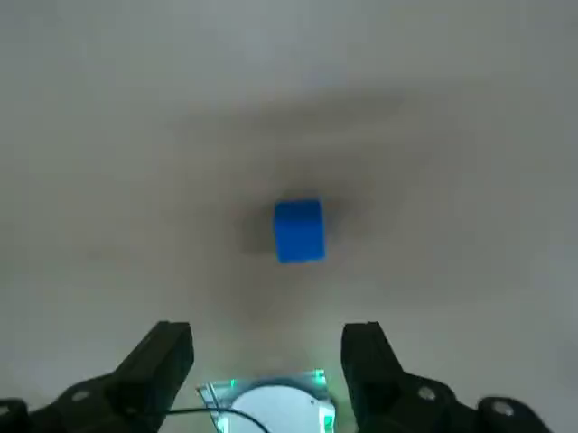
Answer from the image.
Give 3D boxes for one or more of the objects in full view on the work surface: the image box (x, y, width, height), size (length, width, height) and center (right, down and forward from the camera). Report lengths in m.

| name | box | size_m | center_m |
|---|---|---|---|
| blue cube | [274, 199, 51, 64] | [0.049, 0.048, 0.053] | [0.011, 0.012, 0.372] |

